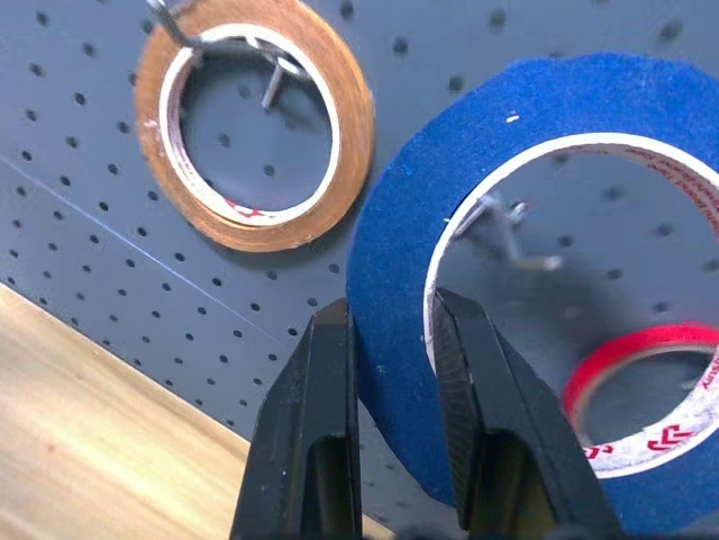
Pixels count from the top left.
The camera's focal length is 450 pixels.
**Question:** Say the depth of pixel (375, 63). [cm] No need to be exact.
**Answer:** 16 cm

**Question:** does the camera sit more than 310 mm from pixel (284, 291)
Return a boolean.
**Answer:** false

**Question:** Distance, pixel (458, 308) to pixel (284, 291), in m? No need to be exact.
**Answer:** 0.15 m

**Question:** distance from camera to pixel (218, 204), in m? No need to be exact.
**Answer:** 0.20 m

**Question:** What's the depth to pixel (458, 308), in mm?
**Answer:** 86 mm

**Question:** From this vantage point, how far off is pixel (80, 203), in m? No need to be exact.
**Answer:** 0.23 m

